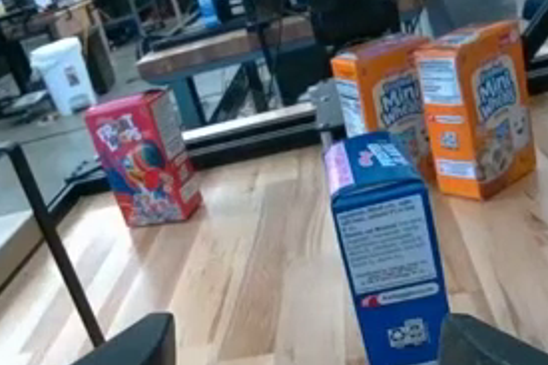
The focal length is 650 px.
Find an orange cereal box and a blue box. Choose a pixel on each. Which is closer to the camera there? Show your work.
Orange cereal box: at (473, 74), depth ~ 47.2 cm
Blue box: at (383, 220), depth ~ 27.9 cm
Depths: 27.9 < 47.2
Answer: blue box
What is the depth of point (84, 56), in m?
4.614
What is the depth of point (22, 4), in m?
4.353
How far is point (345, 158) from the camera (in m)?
0.308
